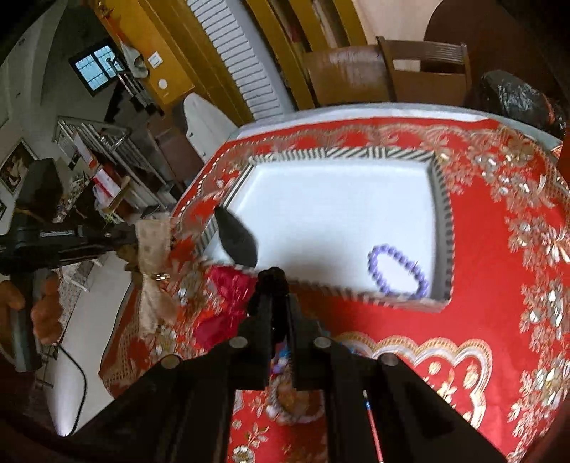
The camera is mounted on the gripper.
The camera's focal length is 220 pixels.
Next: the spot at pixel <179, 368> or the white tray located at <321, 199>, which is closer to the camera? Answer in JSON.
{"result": "spot at pixel <179, 368>"}
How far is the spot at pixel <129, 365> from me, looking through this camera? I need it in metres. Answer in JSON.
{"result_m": 0.270}
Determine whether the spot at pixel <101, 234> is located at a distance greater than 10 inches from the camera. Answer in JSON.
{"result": false}
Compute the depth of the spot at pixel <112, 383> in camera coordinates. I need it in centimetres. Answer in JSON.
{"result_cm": 25.8}
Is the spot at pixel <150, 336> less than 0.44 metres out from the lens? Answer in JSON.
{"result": true}
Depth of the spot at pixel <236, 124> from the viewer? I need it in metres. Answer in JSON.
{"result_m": 1.081}
